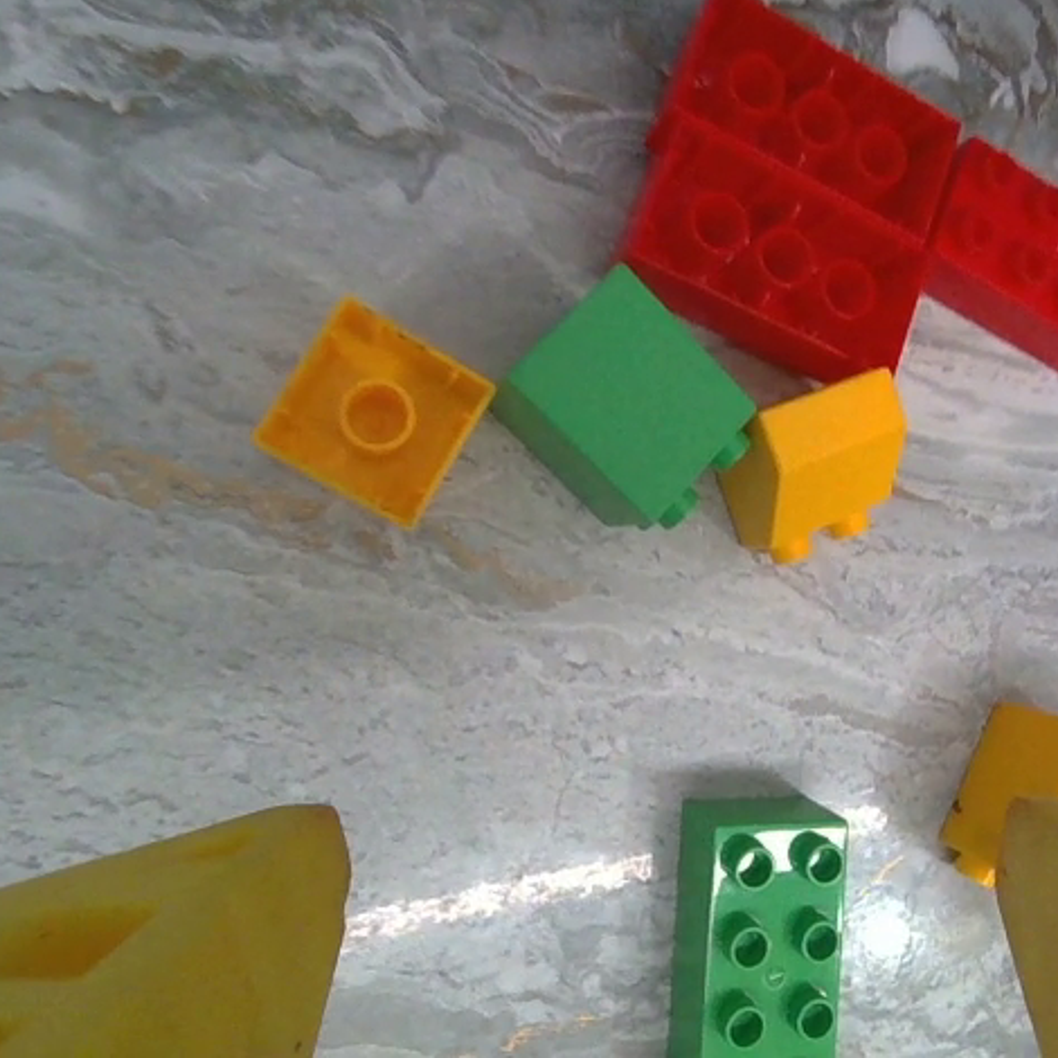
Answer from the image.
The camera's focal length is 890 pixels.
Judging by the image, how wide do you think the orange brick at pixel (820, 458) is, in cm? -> Around 4 cm across.
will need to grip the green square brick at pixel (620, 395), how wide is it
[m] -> It's about 0.04 m across.
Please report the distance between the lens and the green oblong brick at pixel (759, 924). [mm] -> Depth: 182 mm.
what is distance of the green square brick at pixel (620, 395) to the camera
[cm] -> Approximately 16 cm.
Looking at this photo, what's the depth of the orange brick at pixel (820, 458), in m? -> Close to 0.18 m.
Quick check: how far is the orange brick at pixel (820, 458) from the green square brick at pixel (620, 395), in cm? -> Just about 4 cm.
